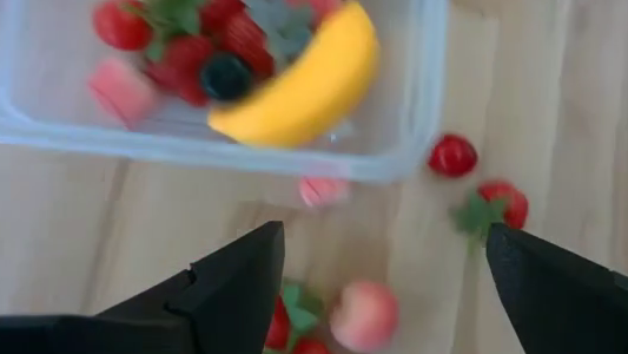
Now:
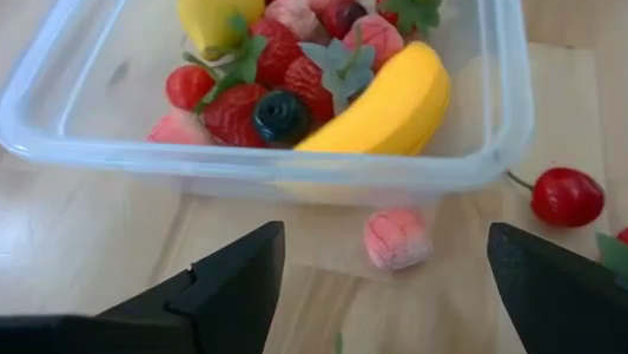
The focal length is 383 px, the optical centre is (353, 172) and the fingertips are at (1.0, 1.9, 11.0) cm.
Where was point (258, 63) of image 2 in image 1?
[199, 13]
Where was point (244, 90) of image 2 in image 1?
[189, 45]
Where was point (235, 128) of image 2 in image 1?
[180, 81]
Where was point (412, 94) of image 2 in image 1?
[345, 73]
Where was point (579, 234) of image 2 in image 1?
[455, 182]
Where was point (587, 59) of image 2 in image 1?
[492, 26]
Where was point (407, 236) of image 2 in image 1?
[335, 191]
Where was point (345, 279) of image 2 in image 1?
[282, 210]
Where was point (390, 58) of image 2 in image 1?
[328, 17]
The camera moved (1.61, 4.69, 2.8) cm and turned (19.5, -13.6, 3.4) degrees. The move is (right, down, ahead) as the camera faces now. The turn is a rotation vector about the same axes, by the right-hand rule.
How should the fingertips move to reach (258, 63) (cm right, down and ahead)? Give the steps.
In image 1: (199, 13)
Lens distortion: small
Without the rotation = (199, 13) rotated by (-19.5, 13.6, -3.4) degrees = (300, 163)
Disparity in y = 163 - 63 = 100 px
Pixels from centre = 163 - 172 = -9 px
Depth = (focal length × move down - pixels from centre × move ahead) / disparity = (383 × 4.69 - (-9) × 2.8) / 100 = (1796.27 - (-25.2)) / 100 = 1821.47 / 100 = 18.2 cm
Right of the camera = (x - centre x) × depth / focal length = (258 - 353) × 18.2 / 383 = -4.5 cm
Down from the camera = (y - centre y) × depth / focal length = (63 - 172) × 18.2 / 383 = -5.2 cm
From the fingertips = (right, down, depth) - fingertips = (-4.5, -5.2, 18.2) - (1.0, 1.9, 11.0) = (-5.5, -7.1, 7.2) cm
If I closed now, would that point be between the fingertips? no
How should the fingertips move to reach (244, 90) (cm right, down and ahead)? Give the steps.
In image 1: (189, 45)
Lens distortion: small
Without the rotation = (189, 45) rotated by (-19.5, 13.6, -3.4) degrees = (291, 190)
Disparity in y = 190 - 90 = 100 px
Pixels from centre = 190 - 172 = 18 px
Depth = (focal length × move down - pixels from centre × move ahead) / disparity = (383 × 4.69 - 18 × 2.8) / 100 = (1796.27 - 50.4) / 100 = 1745.87 / 100 = 17.5 cm
Right of the camera = (x - centre x) × depth / focal length = (244 - 353) × 17.5 / 383 = -5.0 cm
Down from the camera = (y - centre y) × depth / focal length = (90 - 172) × 17.5 / 383 = -3.7 cm
From the fingertips = (right, down, depth) - fingertips = (-5.0, -3.7, 17.5) - (1.0, 1.9, 11.0) = (-6.0, -5.6, 6.5) cm
If I closed now, would that point be between the fingertips? no
